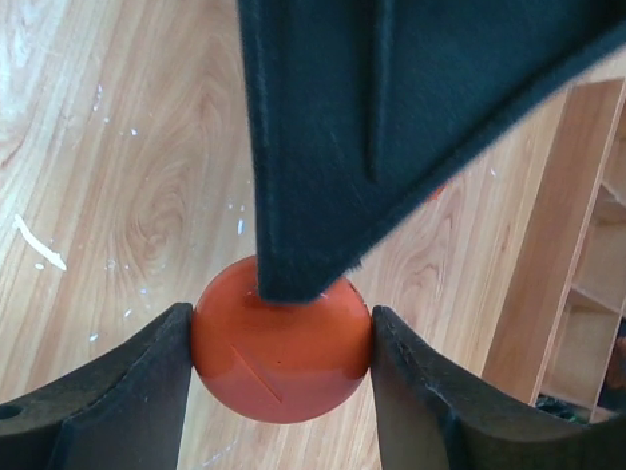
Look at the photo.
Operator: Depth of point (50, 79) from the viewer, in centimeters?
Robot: 24.9 centimeters.
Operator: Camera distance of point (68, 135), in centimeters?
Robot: 25.5 centimeters.
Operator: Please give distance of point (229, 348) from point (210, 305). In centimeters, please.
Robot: 1.2 centimeters.
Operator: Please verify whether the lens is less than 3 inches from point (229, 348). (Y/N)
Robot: N.
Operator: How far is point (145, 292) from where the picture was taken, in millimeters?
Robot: 280 millimeters.
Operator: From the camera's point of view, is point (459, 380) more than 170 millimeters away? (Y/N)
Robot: N.
